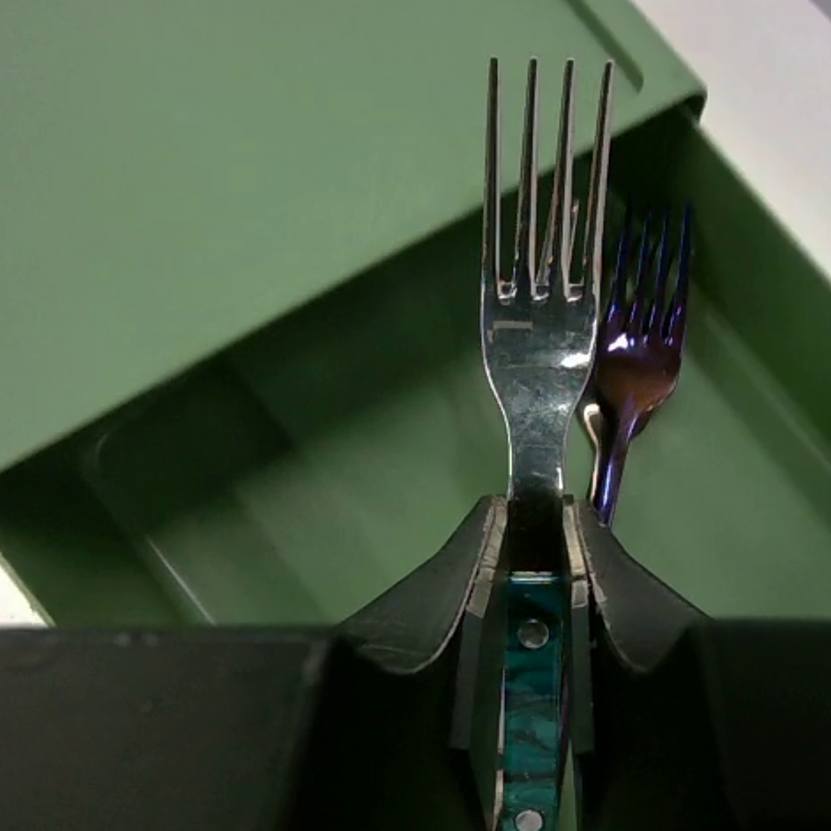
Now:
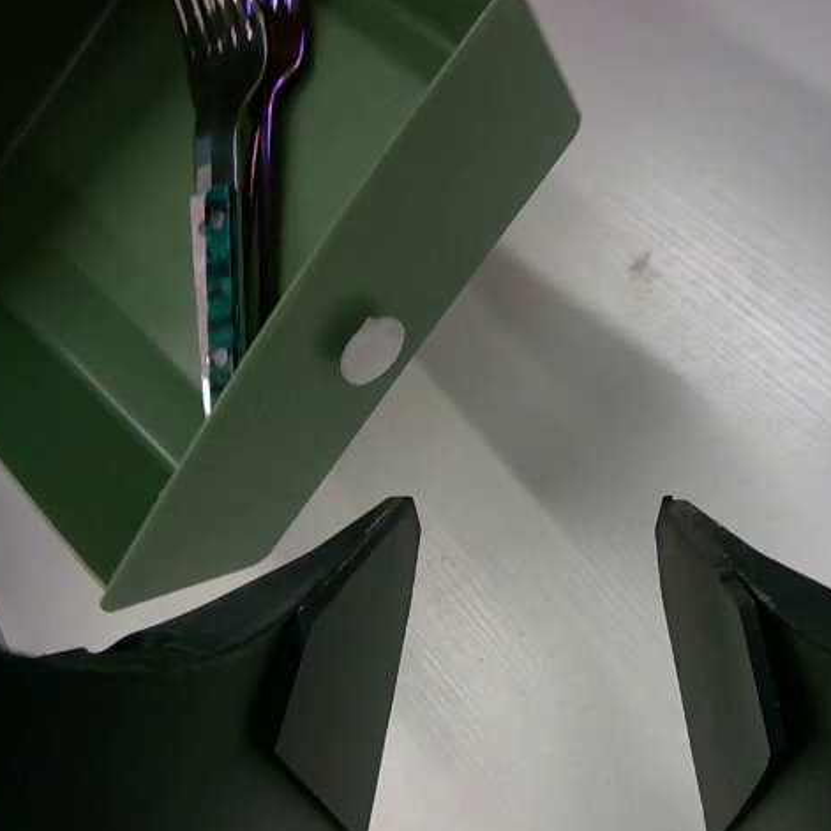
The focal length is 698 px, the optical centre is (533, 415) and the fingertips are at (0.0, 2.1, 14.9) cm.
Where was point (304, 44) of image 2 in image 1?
[674, 385]
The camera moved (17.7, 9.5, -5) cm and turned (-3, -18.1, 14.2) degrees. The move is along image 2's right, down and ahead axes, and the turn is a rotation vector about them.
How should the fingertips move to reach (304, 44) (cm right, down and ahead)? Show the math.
In image 1: (674, 385)
Lens distortion: small
Without the rotation = (674, 385) rotated by (3, 18.1, -14.2) degrees = (908, 275)
Disparity in x = 908 - 304 = 604 px
Pixels from centre = 908 - 533 = 375 px
Depth = (focal length · move right - pixels from centre · move ahead) / disparity = (698 · 17.7 - 375 · (-5)) / 604 = (12354.6 - (-1875)) / 604 = 14229.6 / 604 = 23.6 cm
Right of the camera ≈ -7.9 cm
Down from the camera ≈ -12.6 cm
From the fingertips = (right, down, depth) - fingertips = (-7.9, -12.6, 23.6) - (0.0, 2.1, 14.9) = (-7.9, -14.7, 8.7) cm
Between the fingers? no
